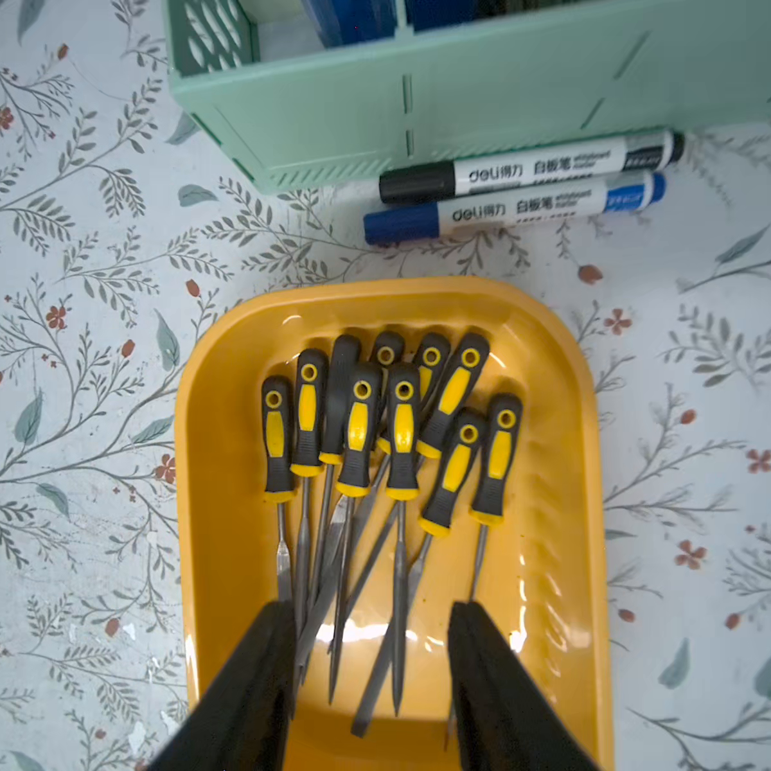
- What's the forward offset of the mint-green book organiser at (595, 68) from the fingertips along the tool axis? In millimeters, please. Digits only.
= 130
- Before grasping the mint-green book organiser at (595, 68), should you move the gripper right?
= Yes
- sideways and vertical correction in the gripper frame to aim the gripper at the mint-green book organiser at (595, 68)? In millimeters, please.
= right 80 / up 112
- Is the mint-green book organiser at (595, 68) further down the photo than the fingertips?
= No
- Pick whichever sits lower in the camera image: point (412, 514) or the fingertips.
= The fingertips
